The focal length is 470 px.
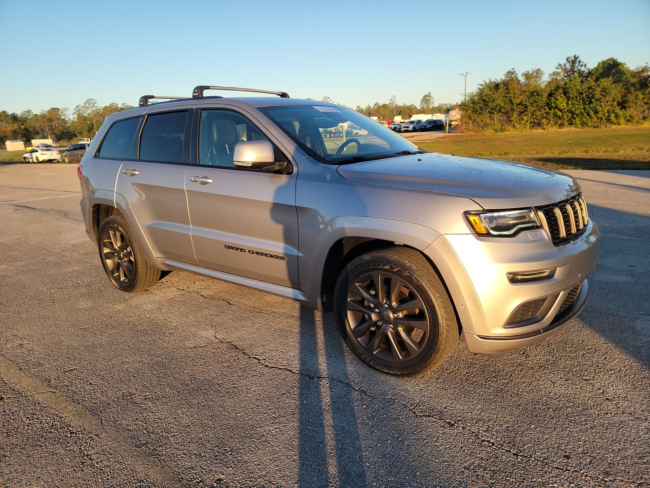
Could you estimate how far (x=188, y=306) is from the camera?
4613 mm

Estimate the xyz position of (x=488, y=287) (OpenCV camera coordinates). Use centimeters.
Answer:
(94, 25, 270)

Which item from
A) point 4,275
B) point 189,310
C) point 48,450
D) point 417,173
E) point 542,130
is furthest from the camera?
point 542,130

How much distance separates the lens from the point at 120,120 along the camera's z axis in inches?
198

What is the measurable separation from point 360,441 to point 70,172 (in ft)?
90.6

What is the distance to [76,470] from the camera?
94.6 inches

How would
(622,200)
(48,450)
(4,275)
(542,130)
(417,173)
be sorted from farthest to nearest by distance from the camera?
(542,130) > (622,200) > (4,275) > (417,173) > (48,450)

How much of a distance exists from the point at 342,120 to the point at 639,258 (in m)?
3.82

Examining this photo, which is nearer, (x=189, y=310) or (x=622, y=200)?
(x=189, y=310)

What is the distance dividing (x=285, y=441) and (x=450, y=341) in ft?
3.79

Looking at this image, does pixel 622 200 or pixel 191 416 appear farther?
pixel 622 200

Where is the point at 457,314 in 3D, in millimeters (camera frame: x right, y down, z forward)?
(818, 432, 2908)

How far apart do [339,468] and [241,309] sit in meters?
2.36

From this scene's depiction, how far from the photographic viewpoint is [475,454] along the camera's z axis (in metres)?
2.43

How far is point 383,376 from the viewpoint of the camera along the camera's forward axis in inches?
127

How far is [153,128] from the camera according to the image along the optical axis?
15.1ft

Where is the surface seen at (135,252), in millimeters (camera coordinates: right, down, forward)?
(-1905, 84, 4750)

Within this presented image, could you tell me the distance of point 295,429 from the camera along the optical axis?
2.67 meters

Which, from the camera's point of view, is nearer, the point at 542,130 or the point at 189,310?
the point at 189,310

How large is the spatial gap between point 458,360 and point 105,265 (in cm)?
386

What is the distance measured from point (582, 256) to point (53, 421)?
11.2 ft

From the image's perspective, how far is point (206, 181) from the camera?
3986 mm

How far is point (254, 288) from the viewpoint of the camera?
391cm
